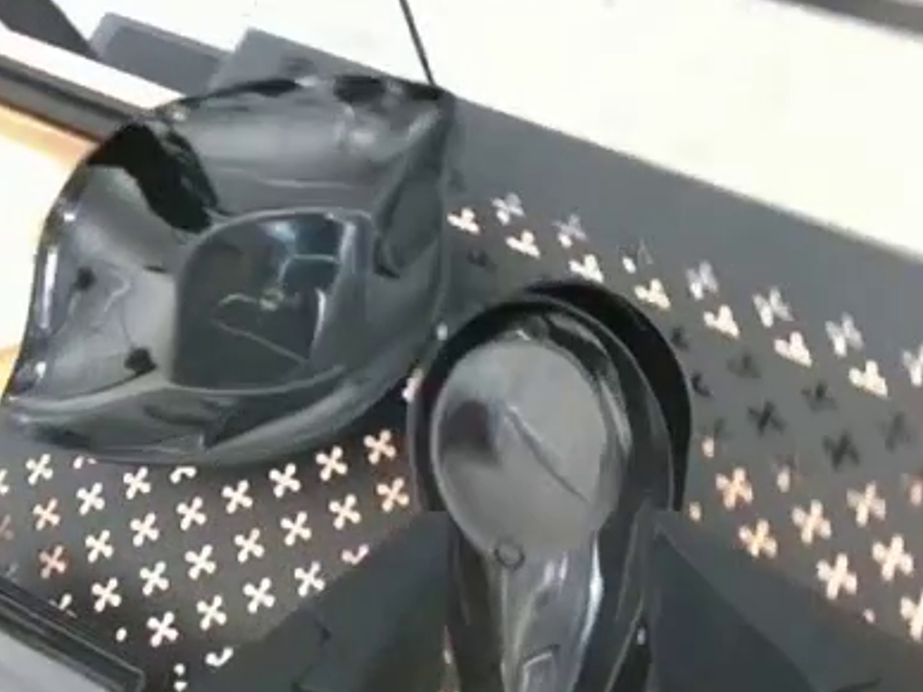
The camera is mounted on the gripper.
Please estimate the fingertips' distance from the rounded plate at <250, 250>. Report lengths in inches. Just the number. -> 3.6
How far are the tips of the gripper jaws from the teardrop plate at <541, 493> (inches)? Just the number. -> 0.7
